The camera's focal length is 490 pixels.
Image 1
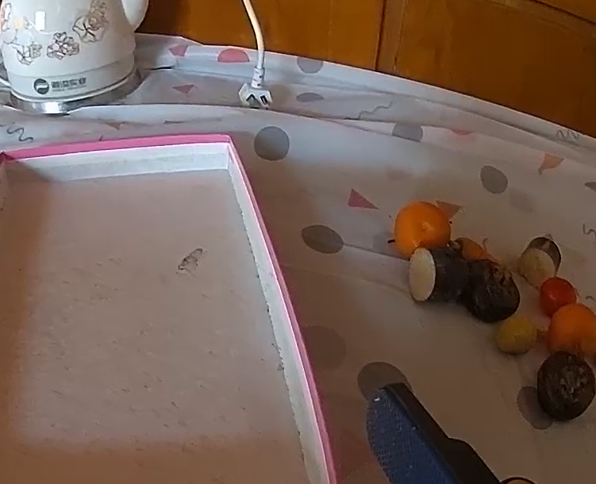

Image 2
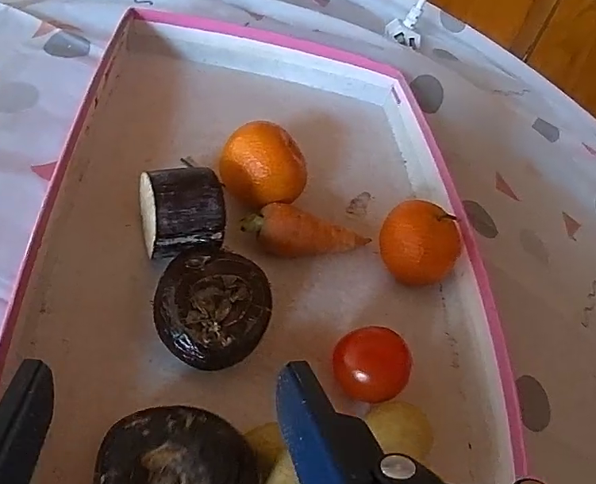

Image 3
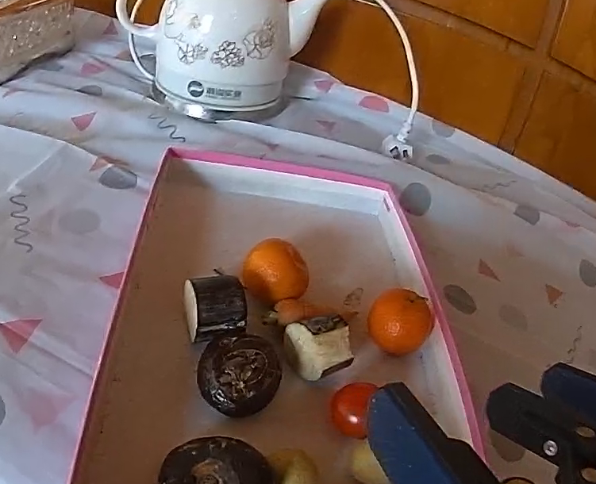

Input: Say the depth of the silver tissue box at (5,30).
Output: The silver tissue box at (5,30) sits about 45.8 cm away.
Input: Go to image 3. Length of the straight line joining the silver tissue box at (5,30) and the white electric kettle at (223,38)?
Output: Around 26.8 cm, point to point.
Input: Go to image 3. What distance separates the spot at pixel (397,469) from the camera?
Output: Depth: 10.0 cm.
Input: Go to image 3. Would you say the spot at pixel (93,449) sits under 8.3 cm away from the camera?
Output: No
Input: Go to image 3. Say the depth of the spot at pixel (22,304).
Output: It's roughly 24.8 cm from the lens.
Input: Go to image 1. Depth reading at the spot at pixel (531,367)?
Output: That's 28.7 cm.
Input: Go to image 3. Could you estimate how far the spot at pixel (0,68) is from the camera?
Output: It's 47.5 cm away.
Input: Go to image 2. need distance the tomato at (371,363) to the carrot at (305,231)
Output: I'd say 6.4 cm.
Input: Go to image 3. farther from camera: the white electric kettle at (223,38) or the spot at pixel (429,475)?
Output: The white electric kettle at (223,38) is deeper.
